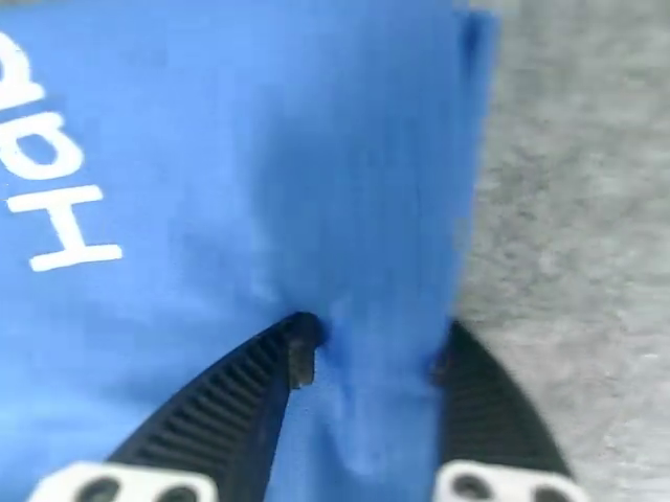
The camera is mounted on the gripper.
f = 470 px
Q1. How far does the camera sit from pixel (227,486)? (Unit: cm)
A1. 7.8

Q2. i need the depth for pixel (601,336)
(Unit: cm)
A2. 11.5

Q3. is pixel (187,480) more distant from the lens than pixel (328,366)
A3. nope

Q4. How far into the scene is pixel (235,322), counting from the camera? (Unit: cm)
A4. 11.6

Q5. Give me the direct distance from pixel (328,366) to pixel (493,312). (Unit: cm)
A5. 4.4

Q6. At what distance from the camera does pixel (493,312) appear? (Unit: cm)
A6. 11.2

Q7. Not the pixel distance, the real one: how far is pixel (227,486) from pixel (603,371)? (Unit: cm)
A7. 9.5

